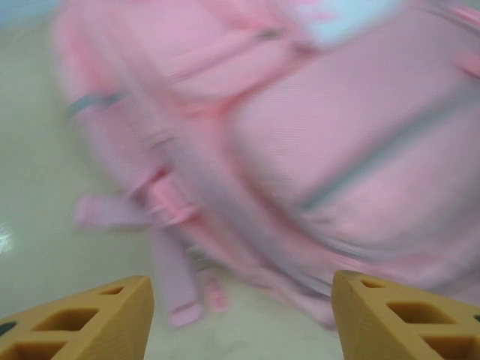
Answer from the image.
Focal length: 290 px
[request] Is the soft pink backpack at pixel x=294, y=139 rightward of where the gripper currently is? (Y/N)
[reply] Y
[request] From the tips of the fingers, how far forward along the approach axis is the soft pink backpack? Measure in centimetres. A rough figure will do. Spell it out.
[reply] ten centimetres
